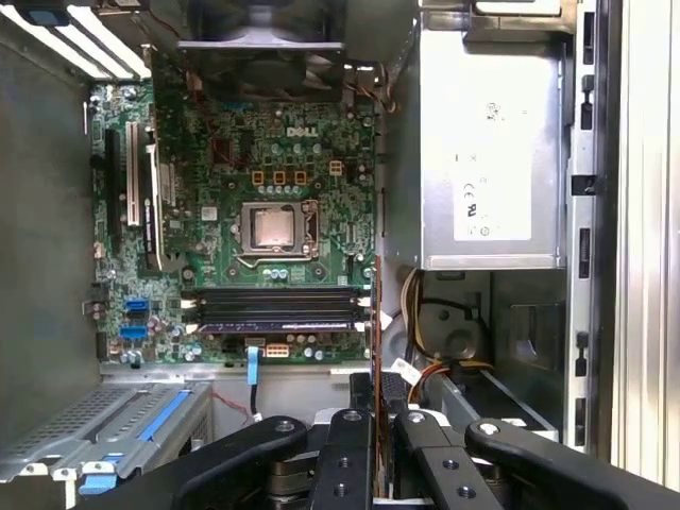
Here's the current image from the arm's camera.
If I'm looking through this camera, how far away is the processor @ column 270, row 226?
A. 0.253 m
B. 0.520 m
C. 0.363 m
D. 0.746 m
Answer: C
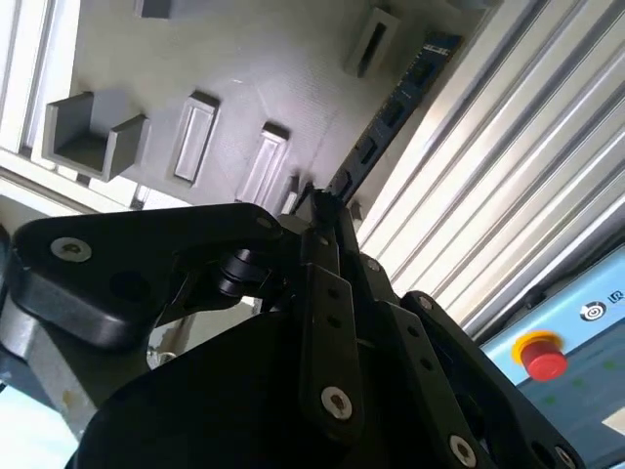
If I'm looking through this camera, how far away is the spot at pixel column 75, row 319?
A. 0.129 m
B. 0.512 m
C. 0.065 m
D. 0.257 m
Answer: C
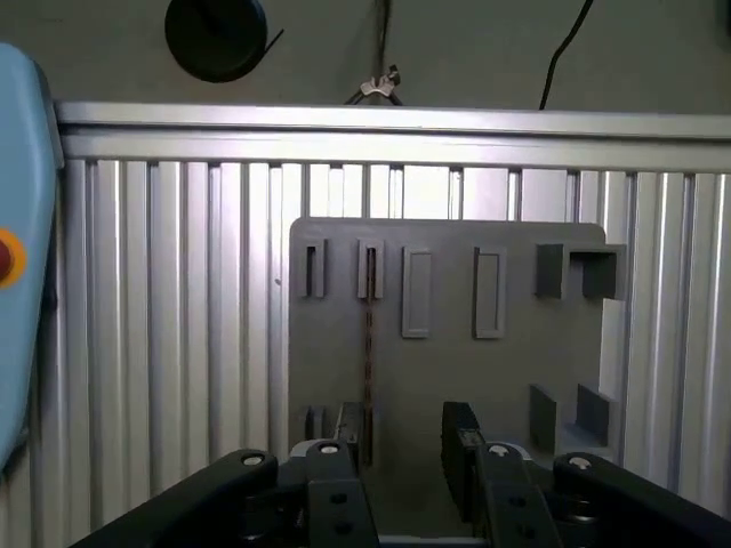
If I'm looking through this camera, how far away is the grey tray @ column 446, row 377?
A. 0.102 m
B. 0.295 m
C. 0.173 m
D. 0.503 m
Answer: B
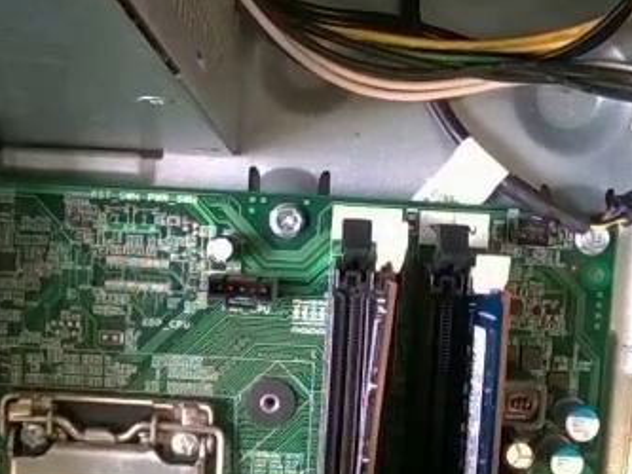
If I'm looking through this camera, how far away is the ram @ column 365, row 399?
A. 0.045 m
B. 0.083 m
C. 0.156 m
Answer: C
